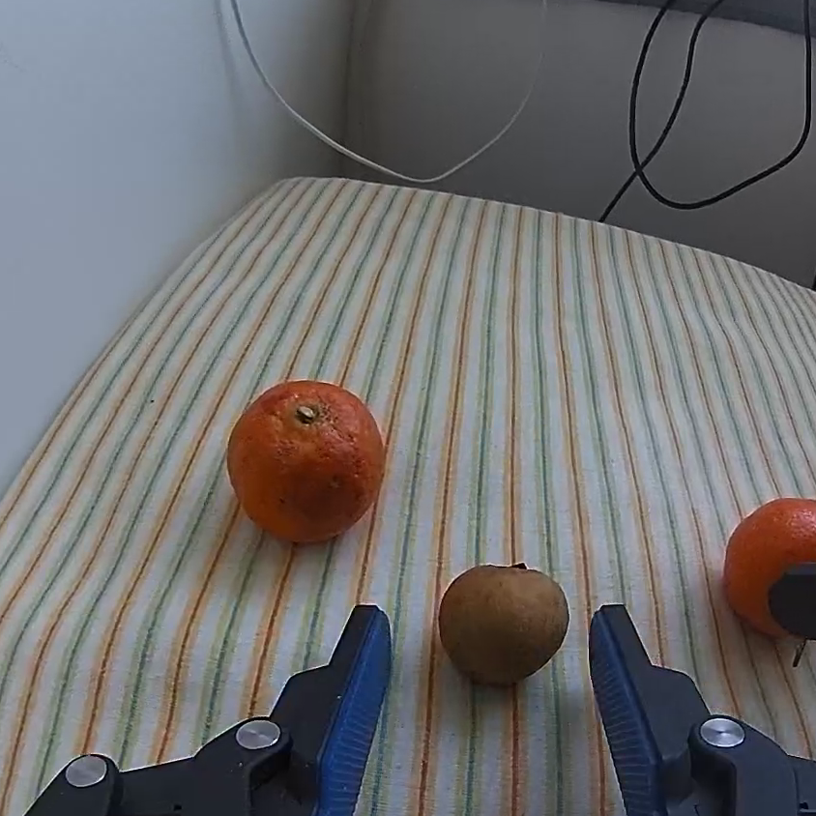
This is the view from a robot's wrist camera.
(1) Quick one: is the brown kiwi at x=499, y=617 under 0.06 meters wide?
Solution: yes
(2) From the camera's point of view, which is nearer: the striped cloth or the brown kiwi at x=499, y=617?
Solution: the brown kiwi
